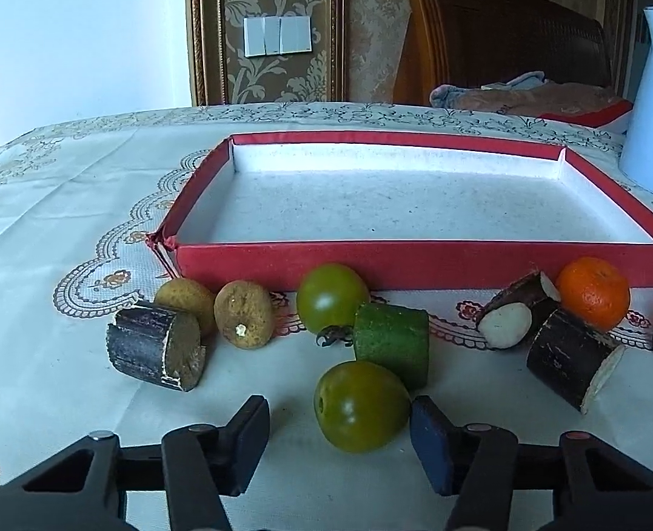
From the viewpoint of this photo, the tray at (423, 260) is 22.7 centimetres away.
The distance from the camera to point (509, 243) is 22.0 centimetres.
The green tomato at (359, 406) and point (188, 238) are 16.2 centimetres apart.
The wooden chair at (496, 39) has a depth from the camera of 134.8 centimetres.
Comparing the green tomato at (359, 406) with point (535, 408), the object at greater depth is point (535, 408).
